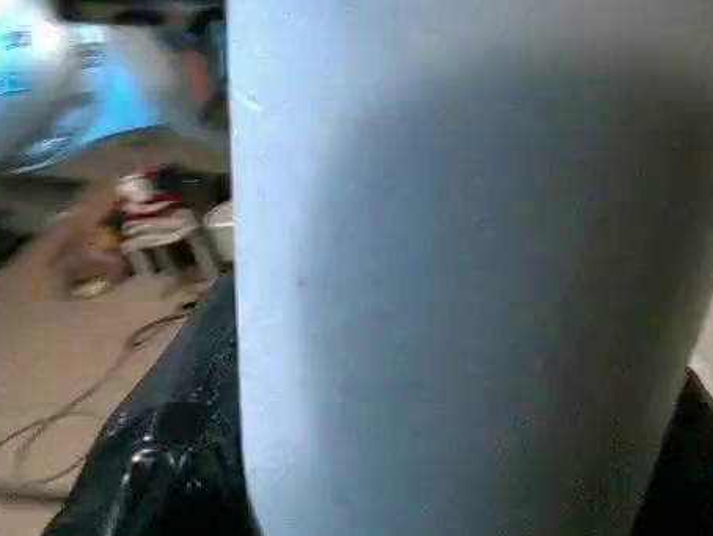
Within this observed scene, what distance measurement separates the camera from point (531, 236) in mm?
48

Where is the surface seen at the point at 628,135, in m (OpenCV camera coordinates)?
(0.020, -0.010, 0.045)

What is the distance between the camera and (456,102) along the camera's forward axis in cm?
4.4

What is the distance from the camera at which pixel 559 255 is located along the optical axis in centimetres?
4.9

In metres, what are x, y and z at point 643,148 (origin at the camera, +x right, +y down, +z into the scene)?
(0.021, -0.009, 0.045)

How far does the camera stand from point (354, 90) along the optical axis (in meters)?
0.045

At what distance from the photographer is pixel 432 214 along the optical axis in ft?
0.157

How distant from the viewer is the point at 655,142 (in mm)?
45

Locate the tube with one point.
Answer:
(482, 268)

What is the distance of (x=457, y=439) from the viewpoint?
2.24 inches

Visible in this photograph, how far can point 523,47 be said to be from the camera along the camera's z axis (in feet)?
0.138

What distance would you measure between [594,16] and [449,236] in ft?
0.061
